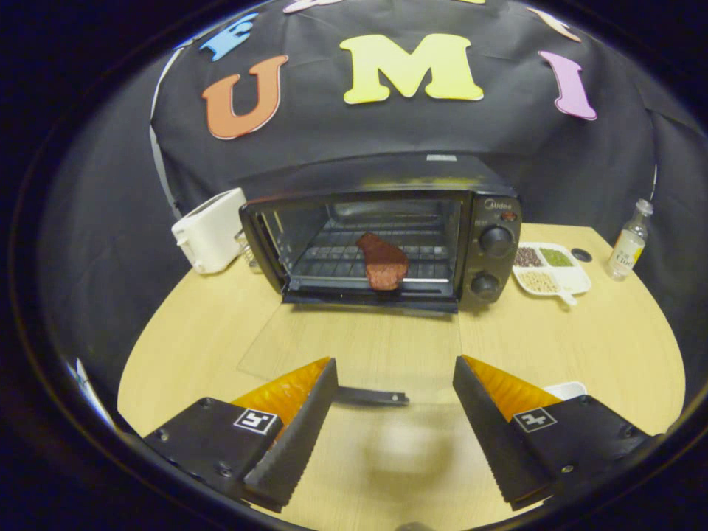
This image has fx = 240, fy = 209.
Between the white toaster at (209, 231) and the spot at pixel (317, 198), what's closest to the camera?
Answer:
The spot at pixel (317, 198).
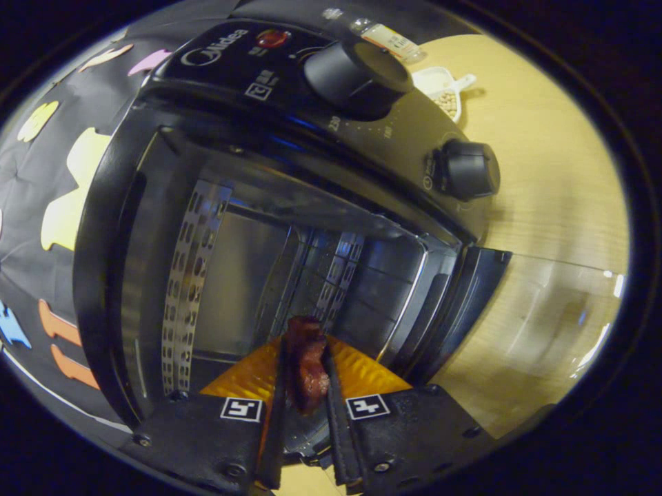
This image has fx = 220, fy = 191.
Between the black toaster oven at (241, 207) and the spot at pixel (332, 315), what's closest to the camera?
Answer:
The spot at pixel (332, 315).
